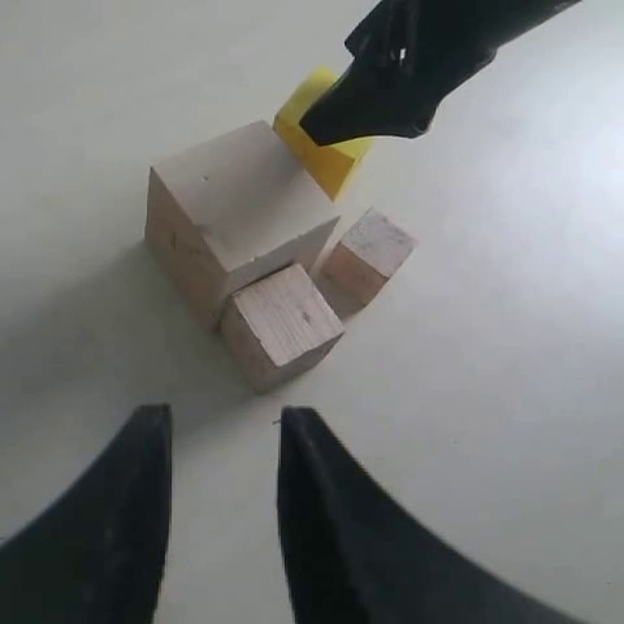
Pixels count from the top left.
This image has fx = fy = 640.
Question: Could a parallel gripper set to 20 cm close around the largest cube @ (x=238, y=213)? Return a boolean.
Answer: true

Question: How far does the camera sit from the small cube @ (x=278, y=328) in centimetres? Digits only.
Answer: 36.0

Question: what is distance of the yellow cube @ (x=330, y=163) to the camera
Use centimetres. Digits only.
Answer: 42.2

Question: gripper aperture needed for the small cube @ (x=278, y=328) in centimetres? Digits only.
Answer: 6.5

Question: Find the distance between the small cube @ (x=278, y=328) and the largest cube @ (x=238, y=213). Use centimetres. Digits only.
Answer: 6.8

